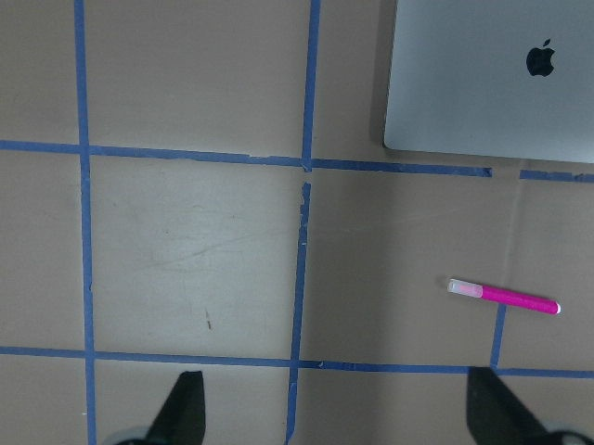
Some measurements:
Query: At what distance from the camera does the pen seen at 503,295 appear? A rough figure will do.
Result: 19 in.
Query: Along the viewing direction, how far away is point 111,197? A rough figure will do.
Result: 18 in.
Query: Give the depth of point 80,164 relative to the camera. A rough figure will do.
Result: 18 in.
